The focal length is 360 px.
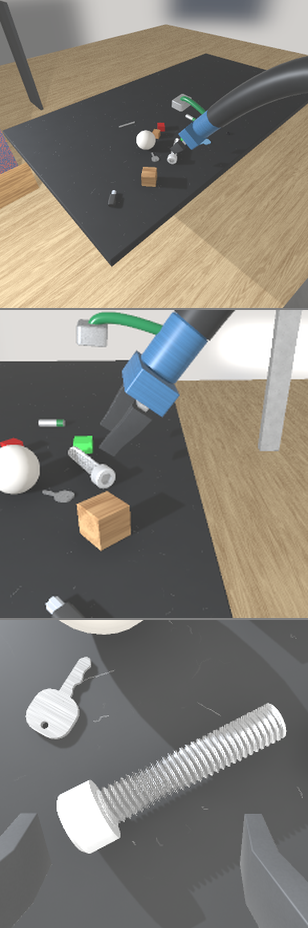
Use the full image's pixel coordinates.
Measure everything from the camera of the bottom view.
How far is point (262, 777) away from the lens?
0.19m

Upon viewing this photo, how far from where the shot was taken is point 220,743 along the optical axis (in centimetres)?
16.6

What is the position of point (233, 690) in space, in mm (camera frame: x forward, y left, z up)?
(192, -44, 46)

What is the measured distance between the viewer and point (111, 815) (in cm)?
16.7

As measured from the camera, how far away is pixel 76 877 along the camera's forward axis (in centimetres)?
18.6

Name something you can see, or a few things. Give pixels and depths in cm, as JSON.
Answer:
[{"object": "key", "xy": [58, 705], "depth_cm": 19.2}, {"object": "bolt", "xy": [209, 754], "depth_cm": 16.6}]

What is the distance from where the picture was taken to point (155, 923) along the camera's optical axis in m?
0.18

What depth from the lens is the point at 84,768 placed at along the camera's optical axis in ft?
0.63

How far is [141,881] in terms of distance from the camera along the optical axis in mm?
184

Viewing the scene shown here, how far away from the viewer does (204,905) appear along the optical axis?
7.13 inches
